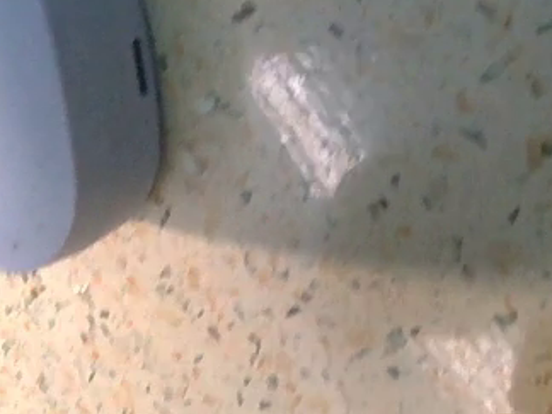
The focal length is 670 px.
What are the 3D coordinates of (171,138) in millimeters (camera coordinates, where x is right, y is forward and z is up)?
(-18, 114, 12)

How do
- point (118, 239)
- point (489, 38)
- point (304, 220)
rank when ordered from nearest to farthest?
point (489, 38), point (304, 220), point (118, 239)

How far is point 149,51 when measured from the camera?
106mm

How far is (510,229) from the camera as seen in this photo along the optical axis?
0.090 m

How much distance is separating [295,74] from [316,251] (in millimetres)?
28

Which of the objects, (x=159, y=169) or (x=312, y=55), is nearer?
(x=312, y=55)

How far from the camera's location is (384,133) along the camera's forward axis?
0.095m

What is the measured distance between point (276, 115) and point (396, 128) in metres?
0.019

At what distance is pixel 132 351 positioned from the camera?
5.35 inches

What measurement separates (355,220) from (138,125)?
36 mm

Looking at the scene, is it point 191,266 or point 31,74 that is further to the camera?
point 191,266

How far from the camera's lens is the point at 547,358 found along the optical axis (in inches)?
3.66

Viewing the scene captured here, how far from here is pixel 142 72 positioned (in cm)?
10.4

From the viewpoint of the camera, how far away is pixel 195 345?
127 mm

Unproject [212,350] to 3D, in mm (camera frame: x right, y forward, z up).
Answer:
(-12, 125, -27)

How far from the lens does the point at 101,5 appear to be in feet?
0.314

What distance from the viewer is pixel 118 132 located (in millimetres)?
100

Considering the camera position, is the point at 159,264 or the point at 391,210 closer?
the point at 391,210

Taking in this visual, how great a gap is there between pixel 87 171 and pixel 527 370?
0.069 meters

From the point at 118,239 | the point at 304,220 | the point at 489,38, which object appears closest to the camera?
the point at 489,38

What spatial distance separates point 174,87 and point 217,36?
0.040ft

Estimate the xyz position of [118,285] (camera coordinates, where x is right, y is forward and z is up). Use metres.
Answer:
(-0.031, 0.132, -0.015)
